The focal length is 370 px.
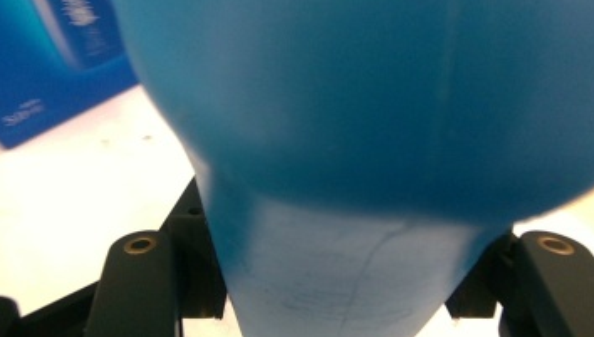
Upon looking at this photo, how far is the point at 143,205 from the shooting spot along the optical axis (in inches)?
12.57

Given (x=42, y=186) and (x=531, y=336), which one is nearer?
(x=531, y=336)

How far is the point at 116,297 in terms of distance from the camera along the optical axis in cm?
5.6

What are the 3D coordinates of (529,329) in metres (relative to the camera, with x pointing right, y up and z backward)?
(0.042, -0.029, -0.067)

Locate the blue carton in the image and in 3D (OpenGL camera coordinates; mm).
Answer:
[26,41], at (-229, 108, -297)

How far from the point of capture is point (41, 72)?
323mm

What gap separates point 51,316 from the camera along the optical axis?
61 mm

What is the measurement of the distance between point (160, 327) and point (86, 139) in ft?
1.21

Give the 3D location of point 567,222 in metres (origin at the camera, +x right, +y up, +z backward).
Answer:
(0.228, -0.045, -0.312)

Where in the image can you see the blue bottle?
[369,126]

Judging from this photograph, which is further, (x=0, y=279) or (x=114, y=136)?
(x=114, y=136)

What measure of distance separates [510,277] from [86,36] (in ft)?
1.24

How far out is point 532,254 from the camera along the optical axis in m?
0.07

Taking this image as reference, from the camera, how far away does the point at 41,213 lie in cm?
31.4

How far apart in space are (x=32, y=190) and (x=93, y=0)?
180 mm

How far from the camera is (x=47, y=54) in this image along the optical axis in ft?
1.03

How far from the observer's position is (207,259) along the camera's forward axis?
7.8 centimetres

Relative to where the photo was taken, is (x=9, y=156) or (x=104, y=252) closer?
(x=104, y=252)

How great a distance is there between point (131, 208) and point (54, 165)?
99mm
